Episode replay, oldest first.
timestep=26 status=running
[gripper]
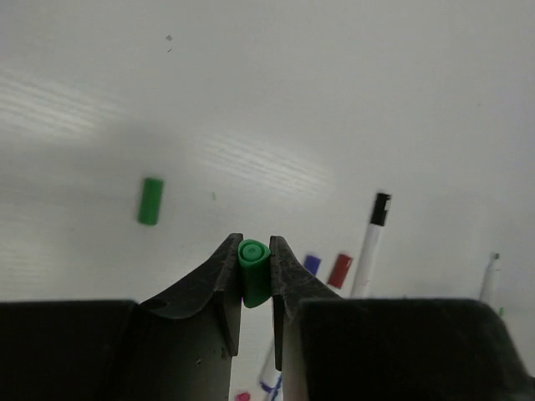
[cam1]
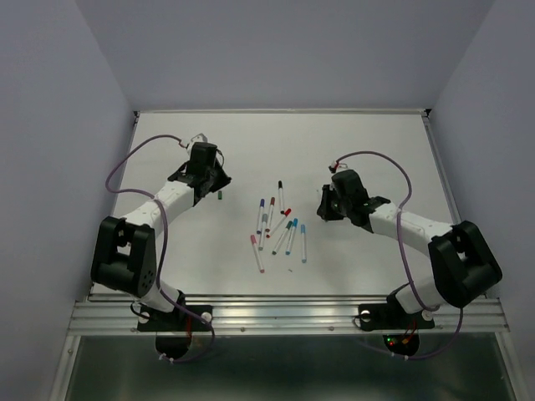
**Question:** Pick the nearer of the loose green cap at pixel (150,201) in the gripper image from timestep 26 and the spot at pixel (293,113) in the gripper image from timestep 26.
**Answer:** the loose green cap at pixel (150,201) in the gripper image from timestep 26

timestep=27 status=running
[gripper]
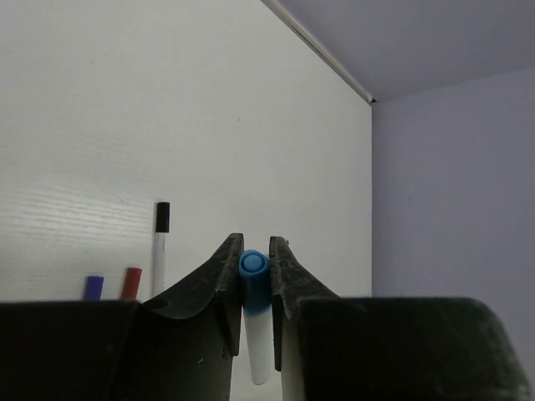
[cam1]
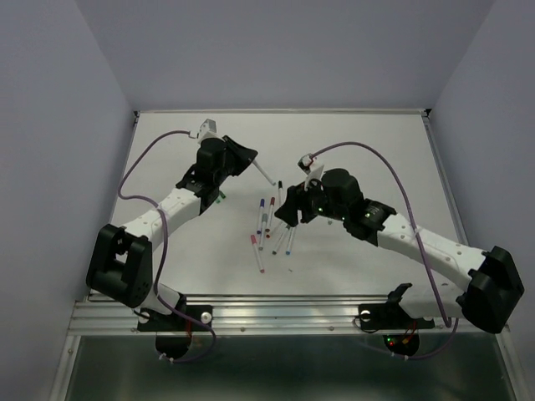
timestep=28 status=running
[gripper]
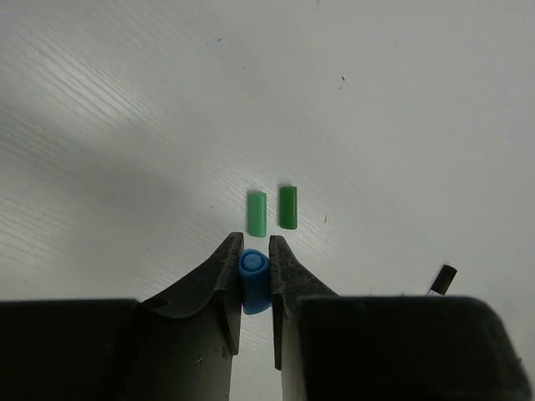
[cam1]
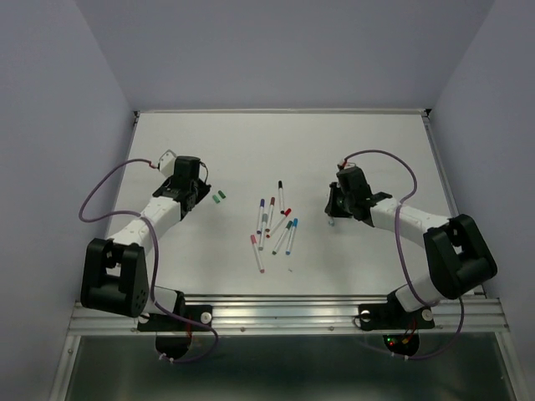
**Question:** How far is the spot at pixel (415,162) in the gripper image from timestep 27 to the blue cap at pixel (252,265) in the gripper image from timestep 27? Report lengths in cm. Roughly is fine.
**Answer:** roughly 73 cm

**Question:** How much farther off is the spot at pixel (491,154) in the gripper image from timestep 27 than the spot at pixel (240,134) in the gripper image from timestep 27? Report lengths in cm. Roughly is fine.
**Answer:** roughly 24 cm

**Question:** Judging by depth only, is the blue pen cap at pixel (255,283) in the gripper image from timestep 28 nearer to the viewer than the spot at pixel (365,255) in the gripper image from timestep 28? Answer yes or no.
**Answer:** yes

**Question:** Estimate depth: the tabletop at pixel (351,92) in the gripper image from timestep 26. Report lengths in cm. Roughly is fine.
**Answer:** roughly 27 cm

